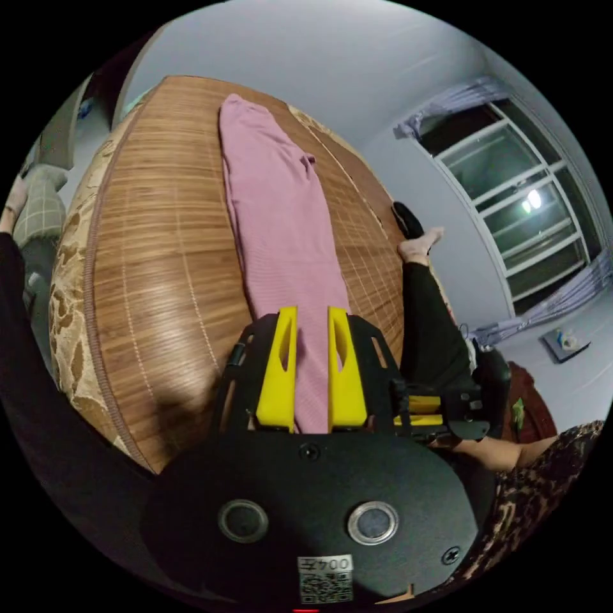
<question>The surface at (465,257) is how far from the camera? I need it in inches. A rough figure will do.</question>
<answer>73 in</answer>
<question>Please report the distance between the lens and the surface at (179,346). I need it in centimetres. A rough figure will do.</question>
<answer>19 cm</answer>
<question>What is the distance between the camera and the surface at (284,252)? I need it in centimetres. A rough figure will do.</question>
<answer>33 cm</answer>
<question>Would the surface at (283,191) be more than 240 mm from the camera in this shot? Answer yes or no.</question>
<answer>Yes</answer>
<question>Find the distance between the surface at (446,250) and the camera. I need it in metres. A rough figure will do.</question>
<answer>1.99 m</answer>
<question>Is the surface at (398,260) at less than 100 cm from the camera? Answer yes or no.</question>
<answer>Yes</answer>
